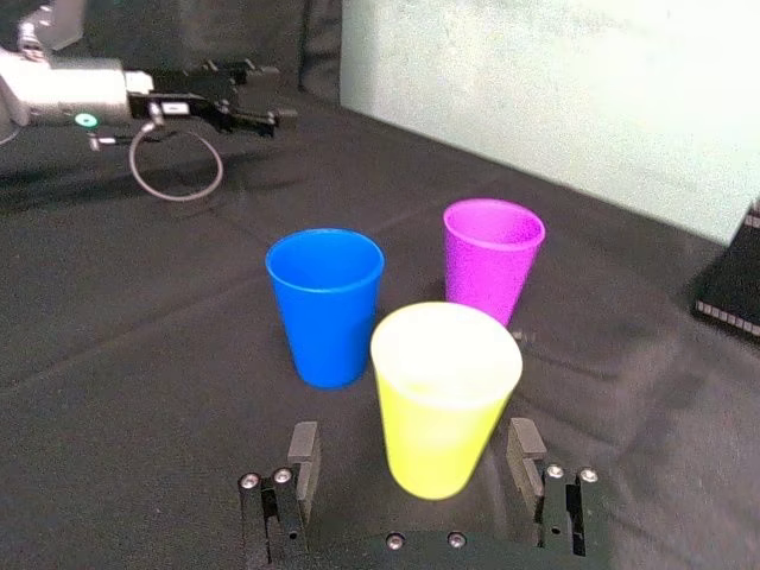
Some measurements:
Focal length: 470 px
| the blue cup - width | 0.055 metres. |
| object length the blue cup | 0.093 metres. |
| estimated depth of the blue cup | 0.237 metres. |
